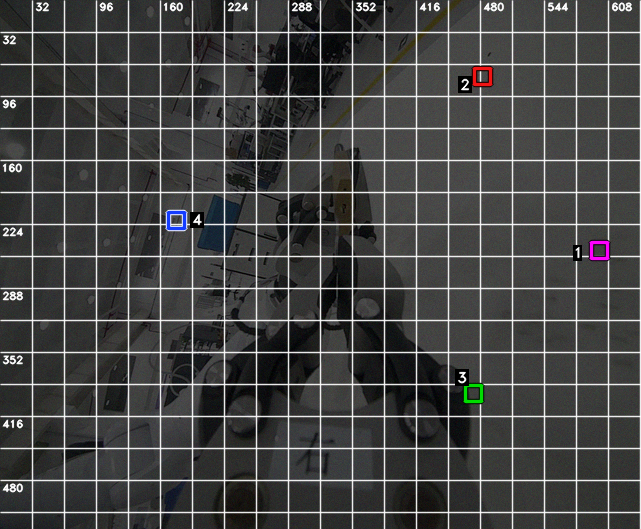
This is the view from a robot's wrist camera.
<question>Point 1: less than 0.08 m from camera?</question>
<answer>No.</answer>
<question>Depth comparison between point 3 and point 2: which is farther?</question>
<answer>point 2</answer>
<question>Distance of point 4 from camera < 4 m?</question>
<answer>No.</answer>
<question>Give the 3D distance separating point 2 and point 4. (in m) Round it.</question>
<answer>6.16</answer>
